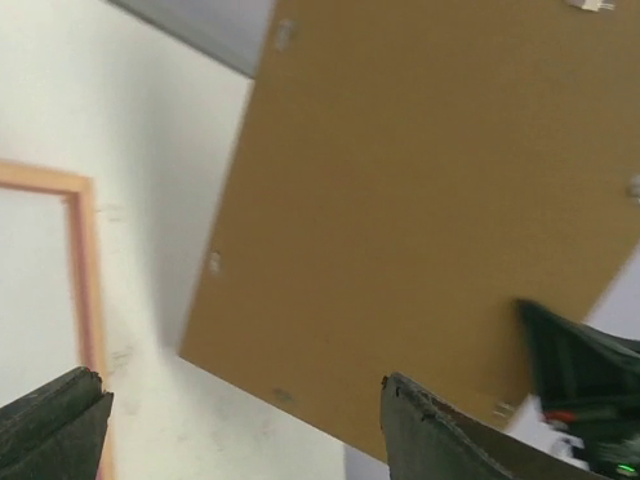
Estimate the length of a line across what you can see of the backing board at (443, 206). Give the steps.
True span ≈ 30.4 cm
Endpoints: (235, 149), (629, 258)
Span in pixels = sqrt((629 - 235)^2 + (258 - 149)^2) = 409 px
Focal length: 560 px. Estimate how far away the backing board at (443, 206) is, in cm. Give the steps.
Distance from the camera = focal length * true span / span in pixels = 560 * 30.4 / 409 = 41.6 cm
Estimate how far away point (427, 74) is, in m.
0.391
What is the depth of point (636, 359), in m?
0.398
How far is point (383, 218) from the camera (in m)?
0.437
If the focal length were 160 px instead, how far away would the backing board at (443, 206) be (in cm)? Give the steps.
Distance from the camera = focal length * true span / span in pixels = 160 * 30.4 / 409 = 11.9 cm
